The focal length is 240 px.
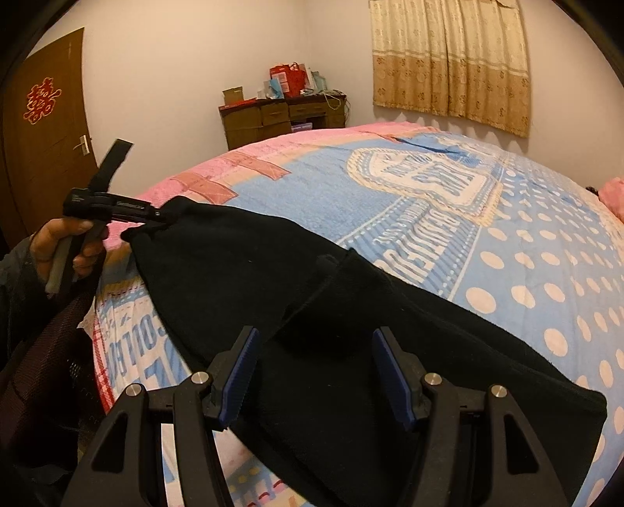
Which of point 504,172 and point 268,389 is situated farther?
point 504,172

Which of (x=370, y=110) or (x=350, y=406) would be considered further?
(x=370, y=110)

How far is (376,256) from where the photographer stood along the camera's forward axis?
22.3cm

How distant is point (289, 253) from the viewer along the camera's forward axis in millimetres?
207

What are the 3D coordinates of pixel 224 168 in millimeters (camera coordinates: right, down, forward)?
(-189, -212, 449)

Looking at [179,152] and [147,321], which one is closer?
[147,321]

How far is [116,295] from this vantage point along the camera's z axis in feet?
0.777

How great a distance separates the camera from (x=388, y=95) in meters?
1.740

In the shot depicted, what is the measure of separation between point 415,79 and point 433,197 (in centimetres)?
205.8

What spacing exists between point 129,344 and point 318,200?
0.300 m

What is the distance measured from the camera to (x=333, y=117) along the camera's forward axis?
2.061m

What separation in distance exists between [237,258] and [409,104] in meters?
2.263

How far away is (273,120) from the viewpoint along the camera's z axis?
5.273 feet

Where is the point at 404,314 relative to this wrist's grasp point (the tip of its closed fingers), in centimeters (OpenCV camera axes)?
(5.2, -1.0, 0.3)

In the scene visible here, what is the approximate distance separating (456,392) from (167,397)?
102 mm

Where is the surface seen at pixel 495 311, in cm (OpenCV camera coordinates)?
(15.4, 3.6, 15.8)

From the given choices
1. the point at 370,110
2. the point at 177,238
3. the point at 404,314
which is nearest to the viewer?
the point at 404,314

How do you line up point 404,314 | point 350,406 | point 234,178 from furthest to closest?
point 234,178 > point 404,314 > point 350,406

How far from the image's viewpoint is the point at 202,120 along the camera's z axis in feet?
5.517

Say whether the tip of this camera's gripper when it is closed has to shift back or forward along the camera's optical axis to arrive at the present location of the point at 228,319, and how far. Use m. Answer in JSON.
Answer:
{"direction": "forward", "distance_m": 0.043}

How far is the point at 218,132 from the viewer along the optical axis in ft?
6.044

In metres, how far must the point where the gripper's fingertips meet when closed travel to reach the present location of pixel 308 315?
0.012

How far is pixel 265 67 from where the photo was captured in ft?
5.761

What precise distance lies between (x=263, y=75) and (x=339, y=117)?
0.924 meters

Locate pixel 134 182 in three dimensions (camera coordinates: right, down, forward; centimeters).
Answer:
(-152.2, -72.8, 150.6)

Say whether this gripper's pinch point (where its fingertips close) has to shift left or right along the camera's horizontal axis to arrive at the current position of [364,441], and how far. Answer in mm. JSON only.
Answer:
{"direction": "right", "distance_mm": 24}

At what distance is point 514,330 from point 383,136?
0.721m
